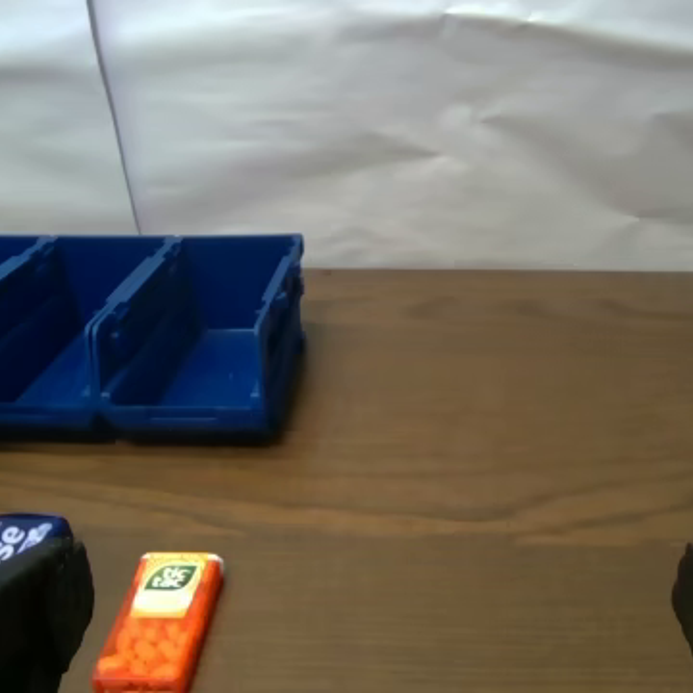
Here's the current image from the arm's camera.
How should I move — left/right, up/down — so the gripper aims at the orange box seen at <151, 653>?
Left: 9.6 centimetres / down: 14.9 centimetres.
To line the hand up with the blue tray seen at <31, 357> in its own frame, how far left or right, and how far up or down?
Left: 25.8 centimetres / down: 13.9 centimetres.
